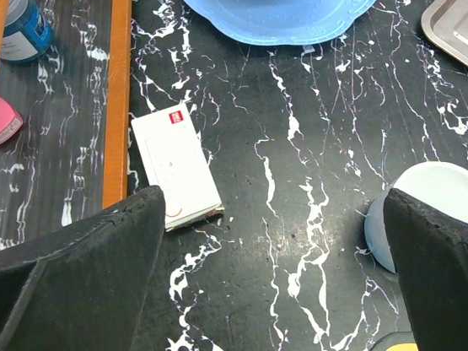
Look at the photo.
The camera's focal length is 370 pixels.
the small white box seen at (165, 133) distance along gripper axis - 154mm.
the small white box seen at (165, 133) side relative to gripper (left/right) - Left.
